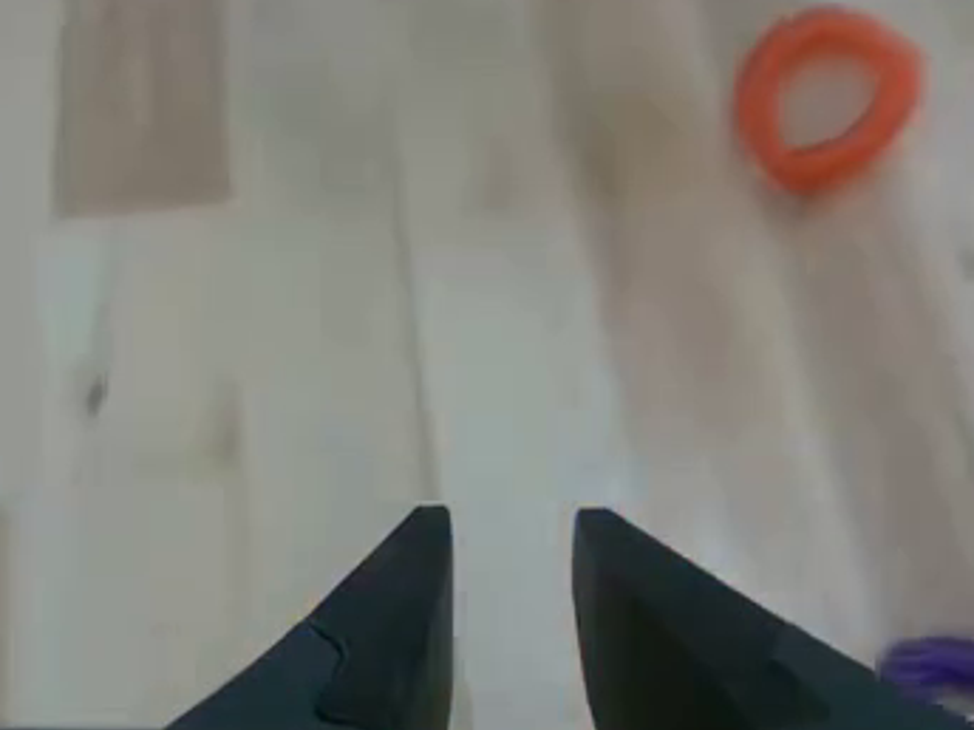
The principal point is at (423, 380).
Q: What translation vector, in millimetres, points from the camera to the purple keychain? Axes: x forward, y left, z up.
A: (183, -100, -56)
